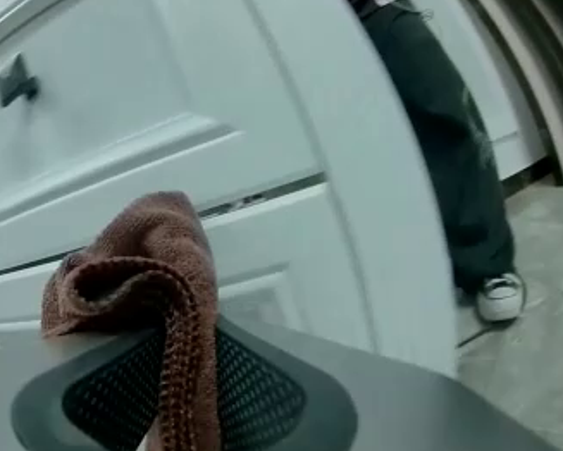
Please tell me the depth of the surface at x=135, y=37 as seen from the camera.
0.108 meters
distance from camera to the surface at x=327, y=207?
0.128 meters
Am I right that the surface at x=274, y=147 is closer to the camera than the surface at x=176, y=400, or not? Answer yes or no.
No
